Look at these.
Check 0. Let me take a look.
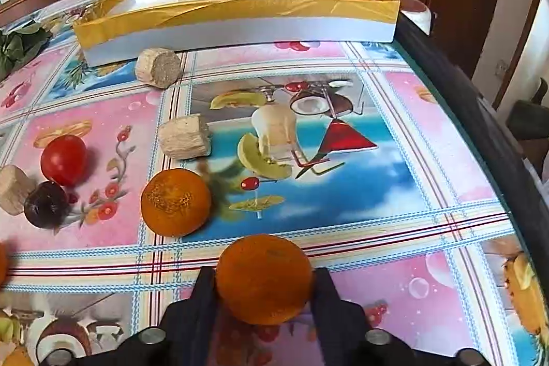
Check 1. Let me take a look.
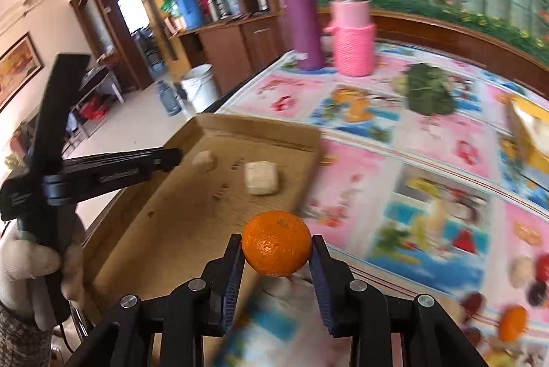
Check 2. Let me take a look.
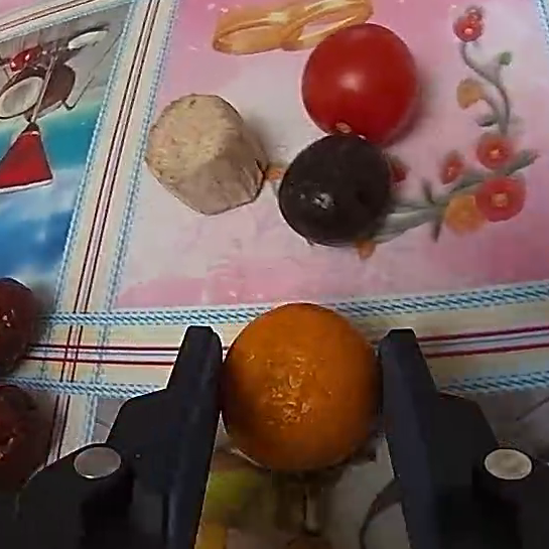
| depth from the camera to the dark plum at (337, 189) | 5 in. |
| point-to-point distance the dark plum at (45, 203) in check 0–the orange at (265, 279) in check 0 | 5 in. |
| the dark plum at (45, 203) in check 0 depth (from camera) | 6 in. |
